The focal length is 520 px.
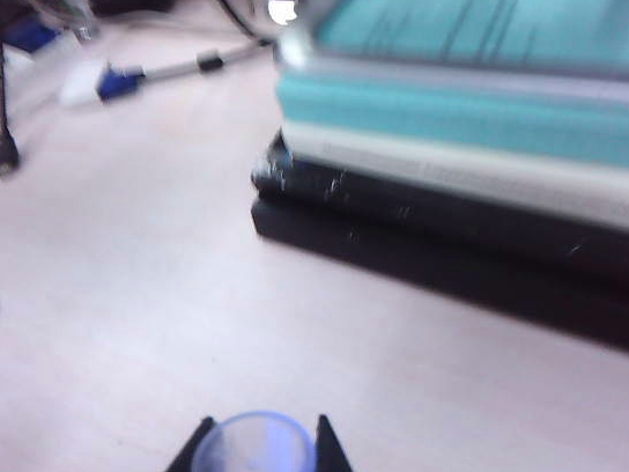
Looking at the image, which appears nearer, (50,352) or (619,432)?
(619,432)

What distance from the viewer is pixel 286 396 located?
27.9cm

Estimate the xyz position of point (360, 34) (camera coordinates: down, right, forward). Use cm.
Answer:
(-11.7, 2.6, 30.2)

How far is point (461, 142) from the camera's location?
0.260 metres

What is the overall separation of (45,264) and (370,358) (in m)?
0.255

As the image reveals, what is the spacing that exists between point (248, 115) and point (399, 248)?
22.5 cm

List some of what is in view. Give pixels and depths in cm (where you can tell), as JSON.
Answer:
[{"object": "clear lid", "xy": [257, 464]}, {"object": "table", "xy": [153, 296], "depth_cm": 34.5}]

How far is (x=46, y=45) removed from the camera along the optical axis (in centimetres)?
59.6

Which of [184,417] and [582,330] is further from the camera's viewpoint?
[184,417]

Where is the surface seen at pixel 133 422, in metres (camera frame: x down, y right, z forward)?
(0.101, -0.098, 0.290)

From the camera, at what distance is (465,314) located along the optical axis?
0.284m

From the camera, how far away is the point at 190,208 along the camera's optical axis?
0.392 meters

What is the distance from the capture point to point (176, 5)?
2.063 feet

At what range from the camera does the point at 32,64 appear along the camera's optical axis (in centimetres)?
57.4

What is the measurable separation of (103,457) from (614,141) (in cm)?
29.0

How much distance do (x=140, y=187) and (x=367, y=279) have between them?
0.694 feet

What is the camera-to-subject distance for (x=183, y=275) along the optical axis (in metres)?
0.351

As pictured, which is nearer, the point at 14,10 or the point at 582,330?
the point at 582,330
